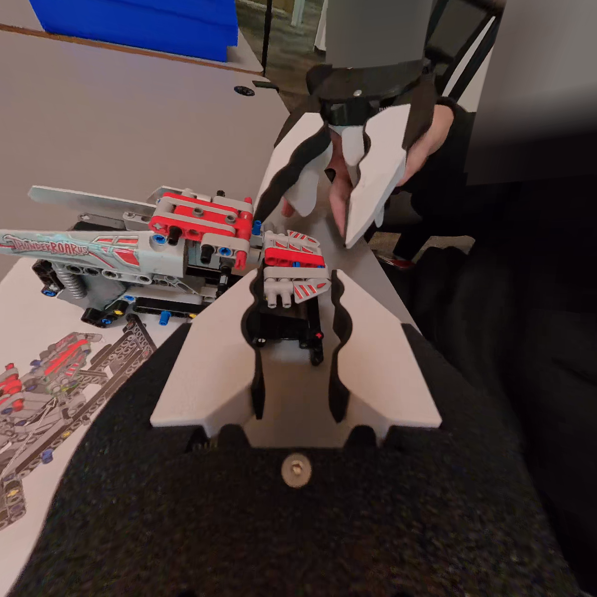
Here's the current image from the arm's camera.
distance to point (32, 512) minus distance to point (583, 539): -43 mm
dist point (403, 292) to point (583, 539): 234 mm
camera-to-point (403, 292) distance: 322 mm
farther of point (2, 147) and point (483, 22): point (483, 22)
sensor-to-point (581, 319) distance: 179 mm
